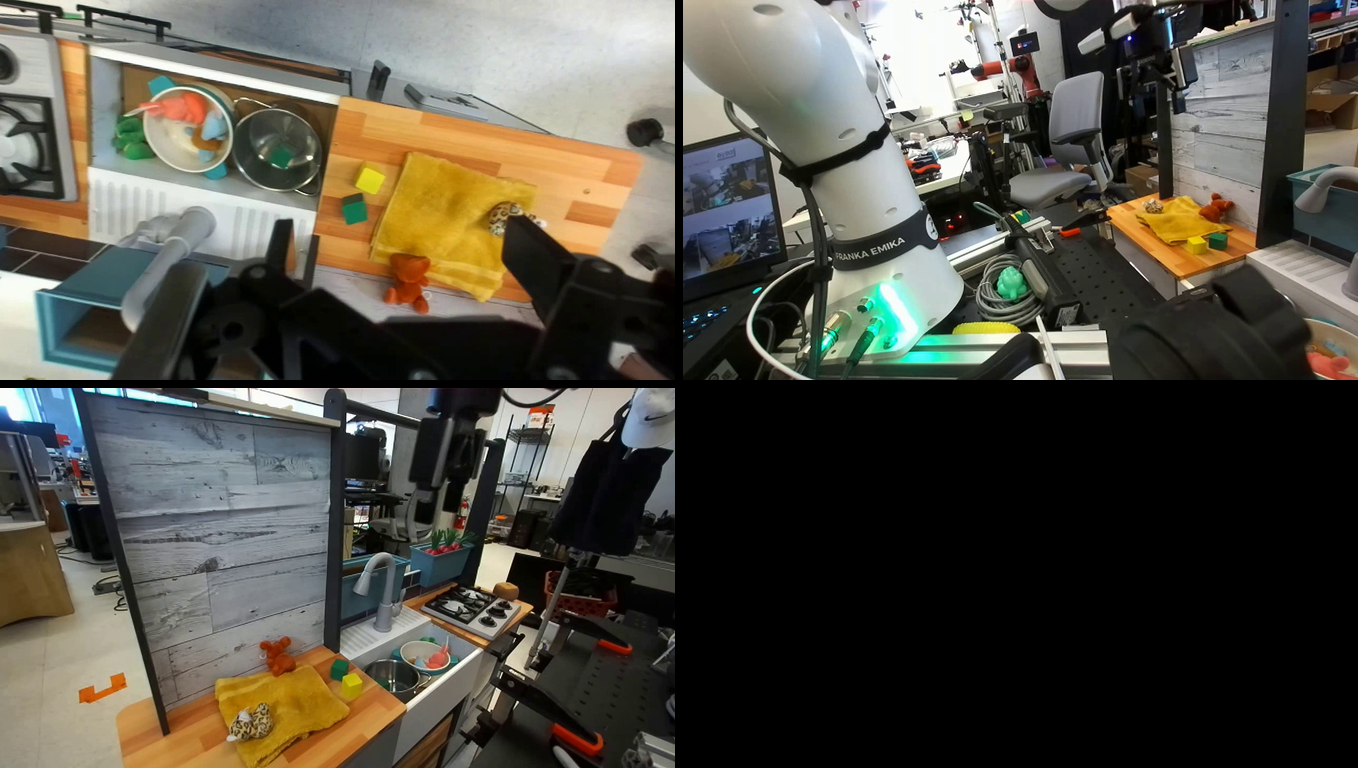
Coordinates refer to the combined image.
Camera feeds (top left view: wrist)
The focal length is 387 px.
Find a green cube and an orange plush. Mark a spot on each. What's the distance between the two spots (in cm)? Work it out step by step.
Green cube: at (354, 209), depth ≈ 52.6 cm
Orange plush: at (410, 270), depth ≈ 52.0 cm
Offset across the image ≈ 11.0 cm
Depth offset = 52.6 − 52.0 = 0.6 cm
Distance = √(offset across the image² + depth offset²) = √(11.0² + 0.6²) = 11.0 cm
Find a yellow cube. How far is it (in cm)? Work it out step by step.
Pixel: (370, 180)
Edge pixels: (365, 192), (375, 165)
Span in pixels = √((375 − 365)² + (192 − 165)²) = 29 px
True span ≈ 3.9 cm
Distance from the camera = focal length × true span / span in pixels = 387 × 3.9 / 29 = 52.0 cm
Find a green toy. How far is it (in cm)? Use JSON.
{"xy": [132, 139], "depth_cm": 58.6}
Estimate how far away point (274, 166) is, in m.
0.594
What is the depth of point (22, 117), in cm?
49.7
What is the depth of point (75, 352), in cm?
48.1
